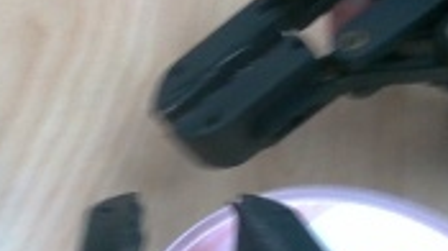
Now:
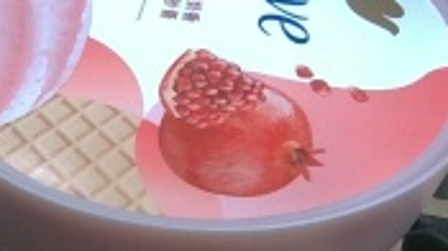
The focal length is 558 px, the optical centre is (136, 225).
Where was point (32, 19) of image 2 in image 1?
out of view
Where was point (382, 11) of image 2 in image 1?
moved
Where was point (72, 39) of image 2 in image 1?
out of view
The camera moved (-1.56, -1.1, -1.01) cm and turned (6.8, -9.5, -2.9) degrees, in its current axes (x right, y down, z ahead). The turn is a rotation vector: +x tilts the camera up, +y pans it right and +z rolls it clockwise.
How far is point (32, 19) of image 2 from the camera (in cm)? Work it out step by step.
Match in image 1: out of view, so can't triangulate
Depth: about 8.2 cm
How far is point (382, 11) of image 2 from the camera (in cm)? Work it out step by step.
Match in image 1: it moved, so can't triangulate
Depth: about 8.2 cm
